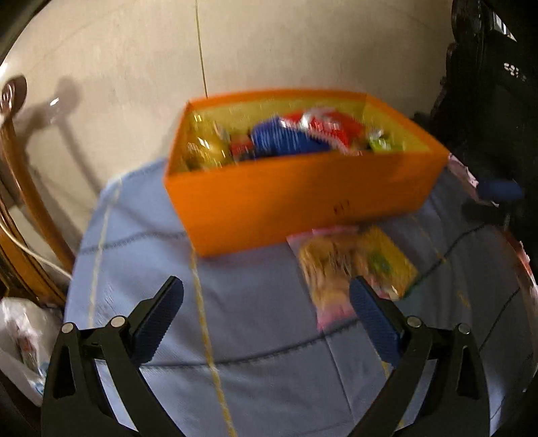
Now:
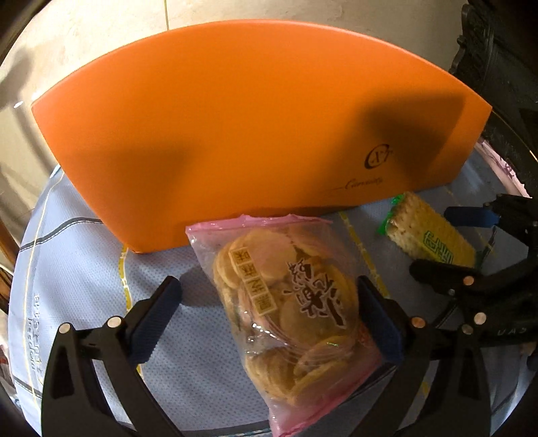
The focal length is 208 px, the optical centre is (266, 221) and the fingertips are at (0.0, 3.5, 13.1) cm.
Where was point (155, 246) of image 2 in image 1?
[219, 251]
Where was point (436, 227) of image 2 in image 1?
[386, 250]
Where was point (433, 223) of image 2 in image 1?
[384, 247]
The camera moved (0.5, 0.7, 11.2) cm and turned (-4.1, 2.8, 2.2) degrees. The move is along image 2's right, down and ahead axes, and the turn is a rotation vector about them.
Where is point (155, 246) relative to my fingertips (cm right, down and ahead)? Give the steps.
In image 1: (219, 251)
Lens distortion: too large to triangulate
Depth ≈ 11.9 cm
Right of the camera ≈ -7.2 cm
Down from the camera ≈ 1.6 cm
From the fingertips = (right, down, depth) - fingertips = (-7.2, 1.6, 11.9) - (0.0, 3.5, 13.1) = (-7.2, -1.9, -1.2) cm
Between the fingers? no
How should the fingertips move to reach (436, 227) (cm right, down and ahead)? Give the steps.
In image 1: (386, 250)
Lens distortion: too large to triangulate
Depth ≈ 12.6 cm
Right of the camera ≈ 13.6 cm
Down from the camera ≈ 0.5 cm
From the fingertips = (right, down, depth) - fingertips = (13.6, 0.5, 12.6) - (0.0, 3.5, 13.1) = (13.6, -3.0, -0.5) cm
Between the fingers? no
